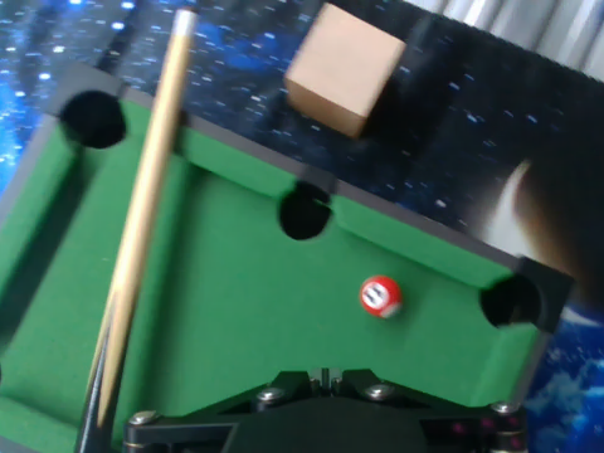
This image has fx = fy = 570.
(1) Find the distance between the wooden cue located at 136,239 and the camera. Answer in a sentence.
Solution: The photo places the wooden cue located at 136,239 at a depth of 338 mm.
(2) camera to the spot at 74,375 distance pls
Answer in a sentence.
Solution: Along the camera's viewing axis, the spot at 74,375 is 355 mm out.
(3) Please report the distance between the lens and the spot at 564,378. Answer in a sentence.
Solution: The spot at 564,378 appears at a camera distance of 407 mm.
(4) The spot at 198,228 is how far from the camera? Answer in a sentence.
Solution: In this image, the depth of the spot at 198,228 is roughly 364 mm.
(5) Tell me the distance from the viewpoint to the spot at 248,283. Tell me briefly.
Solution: The depth at the spot at 248,283 is 361 mm.
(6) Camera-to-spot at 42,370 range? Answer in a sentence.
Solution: The camera sees the spot at 42,370 at a depth of 356 mm.
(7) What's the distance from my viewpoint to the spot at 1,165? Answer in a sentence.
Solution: The camera sees the spot at 1,165 at a depth of 422 mm.
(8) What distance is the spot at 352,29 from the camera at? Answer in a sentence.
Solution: Measured from the camera, the spot at 352,29 is 371 mm away.
